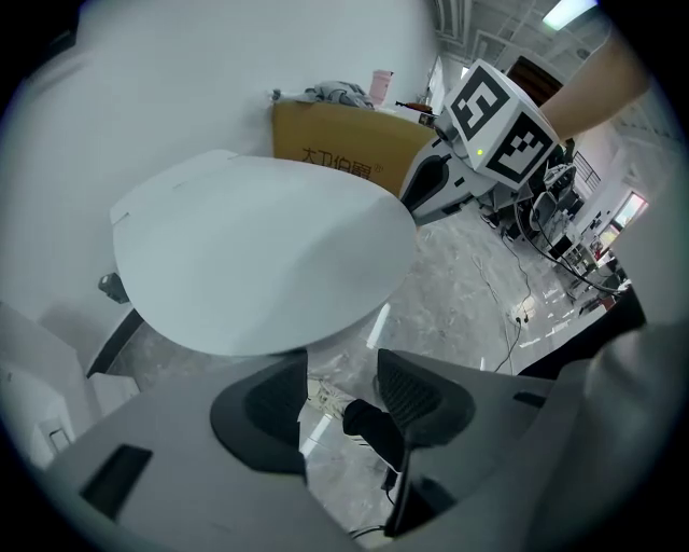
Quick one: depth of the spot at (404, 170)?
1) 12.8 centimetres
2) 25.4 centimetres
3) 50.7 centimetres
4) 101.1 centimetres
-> 3
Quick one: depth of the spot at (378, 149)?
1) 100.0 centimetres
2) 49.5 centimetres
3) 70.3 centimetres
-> 2
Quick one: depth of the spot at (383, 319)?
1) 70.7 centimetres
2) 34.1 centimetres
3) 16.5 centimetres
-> 1
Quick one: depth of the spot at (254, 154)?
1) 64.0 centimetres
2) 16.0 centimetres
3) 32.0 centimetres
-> 1
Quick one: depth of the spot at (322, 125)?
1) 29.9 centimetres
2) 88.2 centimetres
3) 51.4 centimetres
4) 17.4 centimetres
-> 3
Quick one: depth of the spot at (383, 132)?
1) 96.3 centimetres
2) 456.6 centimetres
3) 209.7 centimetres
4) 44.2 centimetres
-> 4
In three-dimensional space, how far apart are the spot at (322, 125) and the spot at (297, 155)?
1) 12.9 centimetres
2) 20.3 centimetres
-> 2
